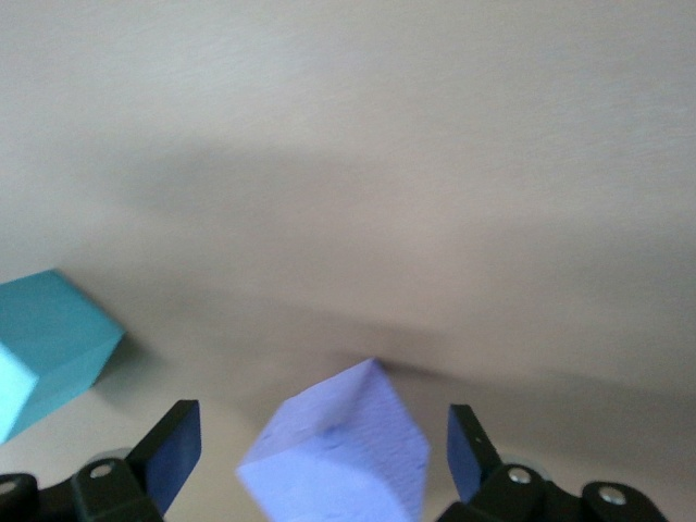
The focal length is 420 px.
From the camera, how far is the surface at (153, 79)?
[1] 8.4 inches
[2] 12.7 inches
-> [1] 8.4 inches
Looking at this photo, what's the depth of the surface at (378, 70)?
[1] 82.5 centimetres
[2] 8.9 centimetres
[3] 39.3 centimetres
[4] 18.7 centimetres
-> [4] 18.7 centimetres
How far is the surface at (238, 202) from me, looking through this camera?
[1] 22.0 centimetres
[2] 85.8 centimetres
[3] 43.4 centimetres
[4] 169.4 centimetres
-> [1] 22.0 centimetres
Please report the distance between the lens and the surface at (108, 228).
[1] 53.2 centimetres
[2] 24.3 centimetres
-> [2] 24.3 centimetres
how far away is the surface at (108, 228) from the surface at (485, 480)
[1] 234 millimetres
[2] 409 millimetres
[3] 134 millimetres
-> [1] 234 millimetres
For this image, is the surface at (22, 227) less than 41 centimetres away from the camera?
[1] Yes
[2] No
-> [1] Yes
